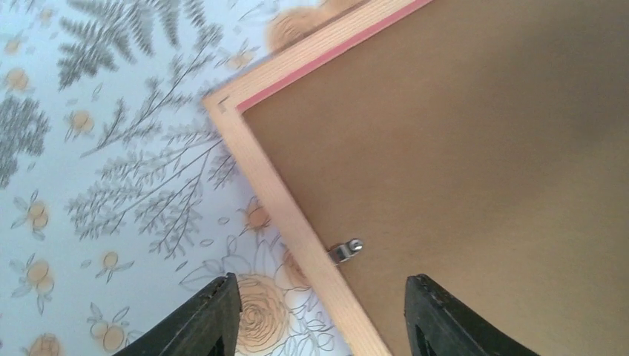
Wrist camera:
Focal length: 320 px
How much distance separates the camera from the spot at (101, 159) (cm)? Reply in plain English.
Close to 20 centimetres.
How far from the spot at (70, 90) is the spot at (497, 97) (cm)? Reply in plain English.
They're about 27 centimetres apart.
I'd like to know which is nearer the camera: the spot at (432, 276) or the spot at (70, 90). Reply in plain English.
Going with the spot at (432, 276).
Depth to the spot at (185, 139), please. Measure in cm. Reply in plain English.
The camera is 20 centimetres from the spot at (185, 139).
